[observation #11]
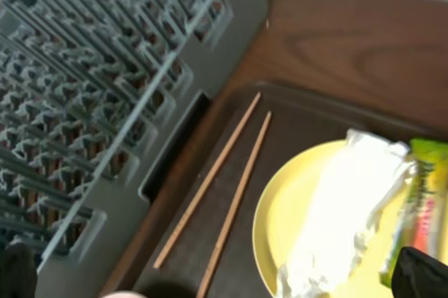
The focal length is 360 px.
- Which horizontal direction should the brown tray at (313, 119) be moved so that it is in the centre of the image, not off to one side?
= left
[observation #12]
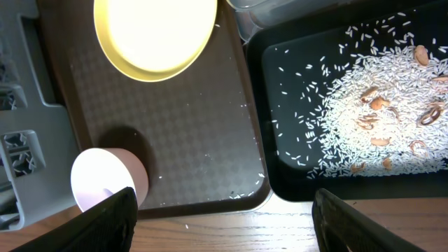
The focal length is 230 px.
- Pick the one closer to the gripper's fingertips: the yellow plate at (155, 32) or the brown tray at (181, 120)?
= brown tray
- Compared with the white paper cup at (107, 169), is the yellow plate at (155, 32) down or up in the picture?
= up
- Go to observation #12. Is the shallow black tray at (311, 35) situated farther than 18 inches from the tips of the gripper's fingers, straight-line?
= nope
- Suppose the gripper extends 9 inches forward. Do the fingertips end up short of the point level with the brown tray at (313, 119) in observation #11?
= yep
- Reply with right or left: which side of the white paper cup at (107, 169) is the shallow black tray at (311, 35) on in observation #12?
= right
